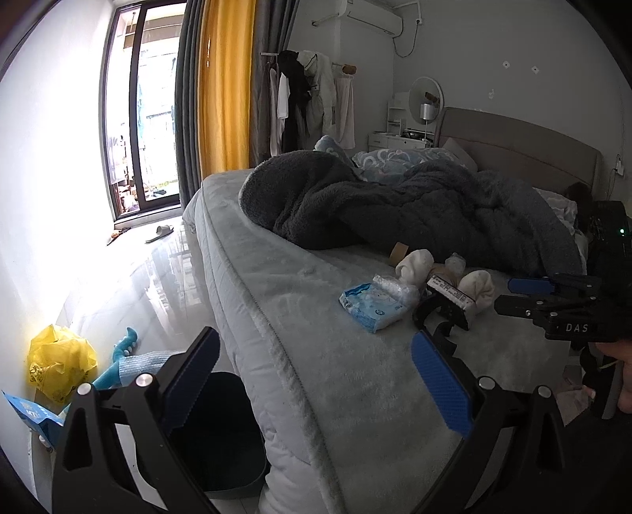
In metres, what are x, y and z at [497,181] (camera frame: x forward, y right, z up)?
(0.398, 0.401, 0.176)

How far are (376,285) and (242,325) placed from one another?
0.633ft

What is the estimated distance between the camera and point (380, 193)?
0.474 m

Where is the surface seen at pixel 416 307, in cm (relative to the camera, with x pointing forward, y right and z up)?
(28.3, 12.9, -5.7)

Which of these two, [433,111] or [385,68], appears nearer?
[433,111]

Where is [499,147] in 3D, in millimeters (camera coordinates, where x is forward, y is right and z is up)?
(1332, 1451, 898)

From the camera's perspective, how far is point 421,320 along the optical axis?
27.1 cm

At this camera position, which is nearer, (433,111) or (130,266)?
(130,266)

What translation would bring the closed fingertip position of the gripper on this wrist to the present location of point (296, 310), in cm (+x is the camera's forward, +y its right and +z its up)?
(17.2, -2.2, -2.5)

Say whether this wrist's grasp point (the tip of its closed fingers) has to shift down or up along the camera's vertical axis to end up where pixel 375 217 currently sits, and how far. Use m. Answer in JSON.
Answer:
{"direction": "up", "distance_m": 0.114}

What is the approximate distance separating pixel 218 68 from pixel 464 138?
207.8cm

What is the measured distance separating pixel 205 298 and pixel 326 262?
79.6cm

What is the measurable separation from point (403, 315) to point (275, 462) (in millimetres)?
230

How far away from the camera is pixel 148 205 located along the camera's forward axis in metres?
1.867

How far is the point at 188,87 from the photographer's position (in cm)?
129.2

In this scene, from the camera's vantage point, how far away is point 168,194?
6.443ft

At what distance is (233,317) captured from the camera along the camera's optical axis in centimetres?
35.0

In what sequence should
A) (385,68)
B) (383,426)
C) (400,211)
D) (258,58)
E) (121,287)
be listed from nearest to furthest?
(383,426)
(400,211)
(121,287)
(258,58)
(385,68)

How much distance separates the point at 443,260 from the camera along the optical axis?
0.433m

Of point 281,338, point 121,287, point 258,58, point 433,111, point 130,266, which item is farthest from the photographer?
point 433,111

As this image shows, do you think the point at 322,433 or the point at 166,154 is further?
the point at 166,154

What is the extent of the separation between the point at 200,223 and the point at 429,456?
977 millimetres

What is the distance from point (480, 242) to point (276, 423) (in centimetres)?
48.4

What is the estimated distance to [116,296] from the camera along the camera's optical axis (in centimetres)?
93.8

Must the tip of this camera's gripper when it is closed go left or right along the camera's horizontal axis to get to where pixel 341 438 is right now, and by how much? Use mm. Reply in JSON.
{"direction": "right", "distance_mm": 24}

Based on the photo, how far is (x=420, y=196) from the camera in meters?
0.500

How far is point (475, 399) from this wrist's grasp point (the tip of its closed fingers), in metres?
0.091
